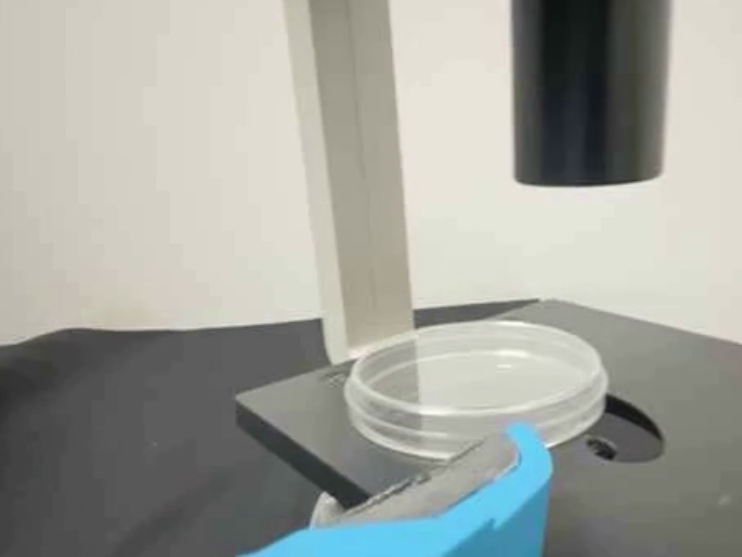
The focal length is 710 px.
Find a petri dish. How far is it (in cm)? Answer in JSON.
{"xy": [442, 386], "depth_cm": 24.8}
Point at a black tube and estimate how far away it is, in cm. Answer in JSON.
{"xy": [592, 26], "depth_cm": 19.0}
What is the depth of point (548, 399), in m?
0.22
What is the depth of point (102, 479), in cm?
59.7
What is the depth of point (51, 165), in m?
0.91
